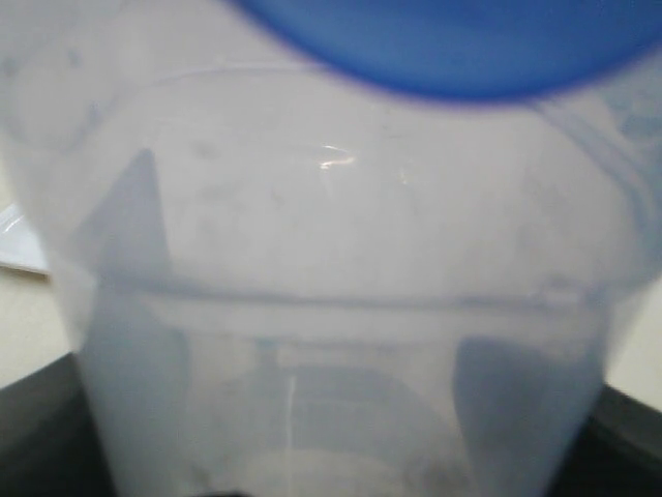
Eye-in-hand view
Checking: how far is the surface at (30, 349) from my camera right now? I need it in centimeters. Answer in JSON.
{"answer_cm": 23.4}
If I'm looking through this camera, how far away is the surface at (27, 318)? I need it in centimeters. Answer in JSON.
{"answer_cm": 24.9}
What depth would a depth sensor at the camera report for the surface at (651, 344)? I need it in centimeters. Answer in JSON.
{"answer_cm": 25.8}
